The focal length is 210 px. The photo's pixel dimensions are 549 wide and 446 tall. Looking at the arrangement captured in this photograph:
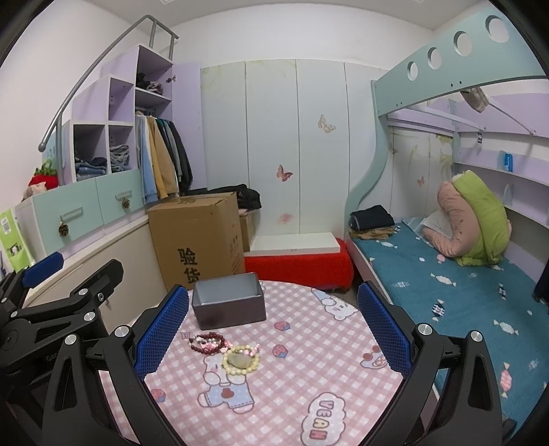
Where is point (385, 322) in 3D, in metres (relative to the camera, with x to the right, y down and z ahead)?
(0.051, 0.042, 0.078)

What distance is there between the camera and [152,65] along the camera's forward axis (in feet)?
3.668

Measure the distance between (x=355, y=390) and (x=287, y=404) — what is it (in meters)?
0.105

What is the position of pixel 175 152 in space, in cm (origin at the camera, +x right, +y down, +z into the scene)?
(-67.9, -53.7, 133.3)

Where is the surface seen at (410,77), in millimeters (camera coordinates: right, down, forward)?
(790, -859, 771)

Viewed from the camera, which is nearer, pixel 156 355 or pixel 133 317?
pixel 156 355

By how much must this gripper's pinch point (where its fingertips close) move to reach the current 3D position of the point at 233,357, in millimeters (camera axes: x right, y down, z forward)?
(-65, 187, 186)

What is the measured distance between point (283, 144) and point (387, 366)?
1.549m

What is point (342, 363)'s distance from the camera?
289 millimetres

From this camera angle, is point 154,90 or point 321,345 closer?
point 321,345

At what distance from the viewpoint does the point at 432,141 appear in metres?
1.364

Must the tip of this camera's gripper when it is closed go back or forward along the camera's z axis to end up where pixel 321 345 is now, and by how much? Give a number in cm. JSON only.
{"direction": "forward", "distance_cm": 20.5}

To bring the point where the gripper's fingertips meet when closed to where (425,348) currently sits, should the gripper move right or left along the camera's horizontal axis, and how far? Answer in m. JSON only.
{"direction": "right", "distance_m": 0.055}

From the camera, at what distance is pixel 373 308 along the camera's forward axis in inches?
3.54

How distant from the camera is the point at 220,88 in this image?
1404 millimetres

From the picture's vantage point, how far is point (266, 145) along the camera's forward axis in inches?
60.93

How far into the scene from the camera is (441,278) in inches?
33.68

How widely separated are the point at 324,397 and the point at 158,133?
1.477 m

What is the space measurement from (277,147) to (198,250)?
3.221 ft

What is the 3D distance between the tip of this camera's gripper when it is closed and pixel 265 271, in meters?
1.367

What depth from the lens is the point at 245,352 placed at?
0.325m

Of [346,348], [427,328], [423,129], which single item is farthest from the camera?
[423,129]

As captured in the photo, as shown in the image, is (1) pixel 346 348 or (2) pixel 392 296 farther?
(2) pixel 392 296

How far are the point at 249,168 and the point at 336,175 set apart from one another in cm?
68.9

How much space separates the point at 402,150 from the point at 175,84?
1.951m

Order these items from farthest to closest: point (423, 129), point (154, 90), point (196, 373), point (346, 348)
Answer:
point (423, 129), point (154, 90), point (346, 348), point (196, 373)

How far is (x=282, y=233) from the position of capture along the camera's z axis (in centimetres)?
177.2
